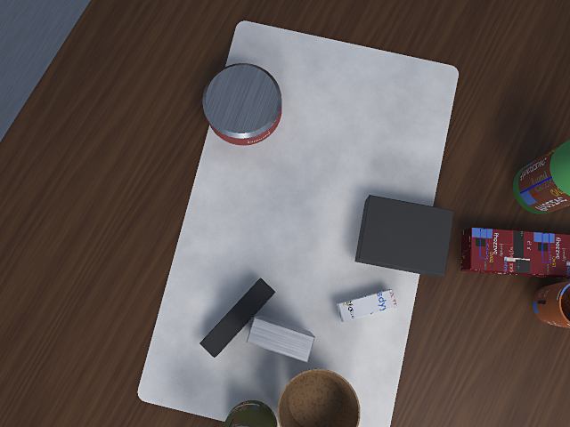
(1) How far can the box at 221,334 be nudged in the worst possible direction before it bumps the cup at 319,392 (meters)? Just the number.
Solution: 0.072
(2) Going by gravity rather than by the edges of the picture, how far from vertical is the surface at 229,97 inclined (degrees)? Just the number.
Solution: 90
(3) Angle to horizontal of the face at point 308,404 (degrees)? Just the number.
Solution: 0
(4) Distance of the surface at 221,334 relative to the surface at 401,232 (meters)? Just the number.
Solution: 0.210
